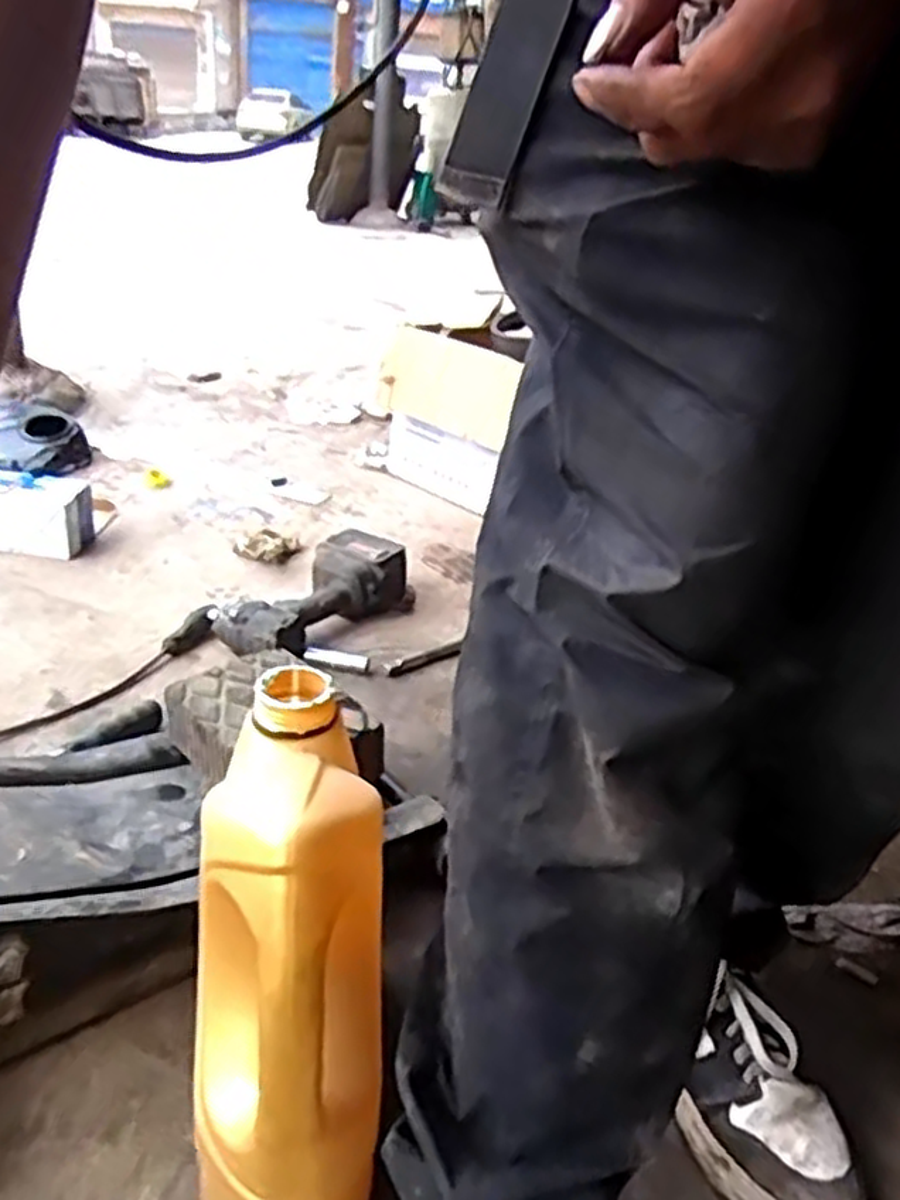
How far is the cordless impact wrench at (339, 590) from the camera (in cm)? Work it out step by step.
Opposite edges: (217, 638), (406, 553)
Actual size across the view ≈ 26.7 cm
Apparent size = √((406 - 217)² + (638 - 553)²) = 207 px
Focal length ≈ 930 px
Distance from the camera = focal length · actual size / apparent size = 930 · 26.7 / 207 = 120.0 cm
